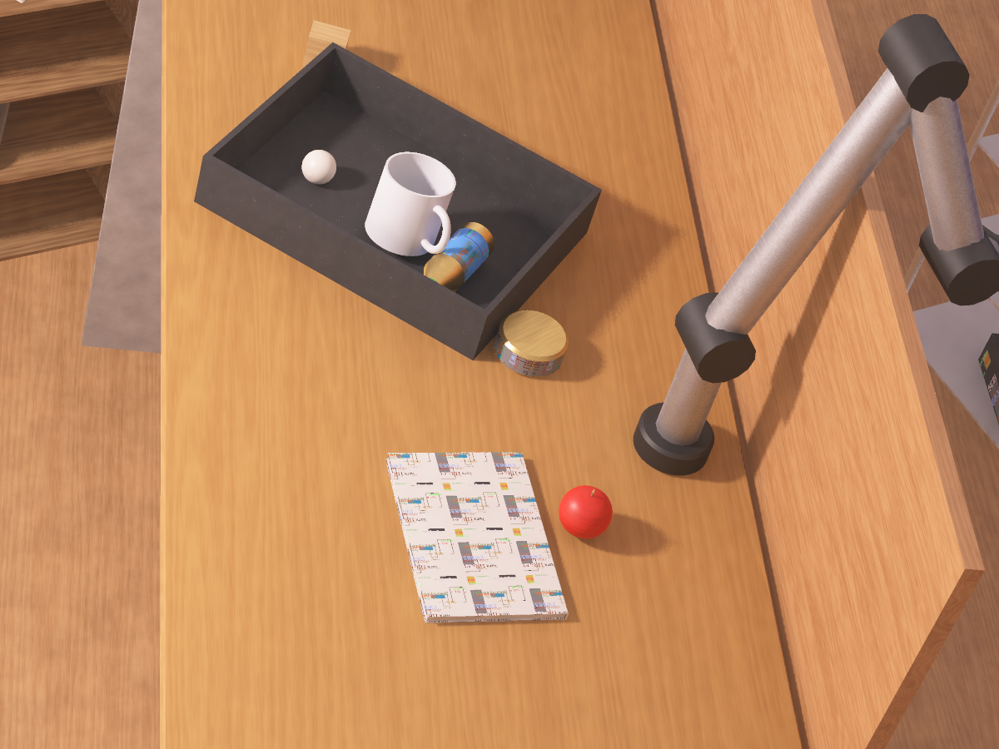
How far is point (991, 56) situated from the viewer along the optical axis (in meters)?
5.35

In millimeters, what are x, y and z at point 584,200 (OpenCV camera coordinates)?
(106, -215, 3222)

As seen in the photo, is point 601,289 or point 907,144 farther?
point 907,144

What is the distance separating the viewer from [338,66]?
333.2 centimetres

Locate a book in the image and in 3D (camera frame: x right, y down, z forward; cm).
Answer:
(474, 538), at (-2.7, 18.1, 287.8)

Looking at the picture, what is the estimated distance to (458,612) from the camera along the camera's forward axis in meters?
2.80

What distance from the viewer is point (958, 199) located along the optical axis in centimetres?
273.6

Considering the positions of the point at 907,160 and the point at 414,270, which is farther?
the point at 907,160

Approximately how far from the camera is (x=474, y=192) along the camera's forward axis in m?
3.30

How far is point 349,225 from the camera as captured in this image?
319.9 centimetres

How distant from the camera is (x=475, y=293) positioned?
316.6 centimetres

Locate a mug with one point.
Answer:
[411,205]

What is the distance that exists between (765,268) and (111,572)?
1.42 m

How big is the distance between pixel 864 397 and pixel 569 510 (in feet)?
1.20

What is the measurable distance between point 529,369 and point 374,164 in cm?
38.7

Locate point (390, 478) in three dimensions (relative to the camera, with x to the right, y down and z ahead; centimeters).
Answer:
(-12.3, 11.6, 292.6)

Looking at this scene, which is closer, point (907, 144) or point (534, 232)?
point (534, 232)

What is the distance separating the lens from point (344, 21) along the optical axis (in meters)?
3.48

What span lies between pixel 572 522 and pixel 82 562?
3.995 ft
